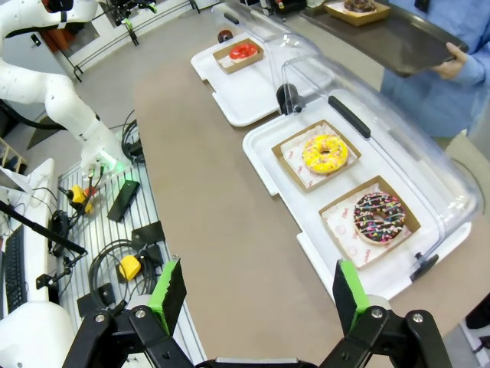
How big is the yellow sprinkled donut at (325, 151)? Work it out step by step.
True size ≈ 9.2 cm
Edge pixels: (302, 154), (347, 154)
Apparent size = 347 − 302 = 45 px
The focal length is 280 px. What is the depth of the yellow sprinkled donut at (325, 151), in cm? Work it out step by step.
Depth = focal length × true size ÷ apparent size = 280 × 9.2 ÷ 45 = 57.2 cm
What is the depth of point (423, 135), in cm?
34.7
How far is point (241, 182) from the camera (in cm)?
60.4
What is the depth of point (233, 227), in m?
0.552
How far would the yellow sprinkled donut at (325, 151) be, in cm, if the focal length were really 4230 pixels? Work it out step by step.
Depth = focal length × true size ÷ apparent size = 4230 × 9.2 ÷ 45 = 864.8 cm
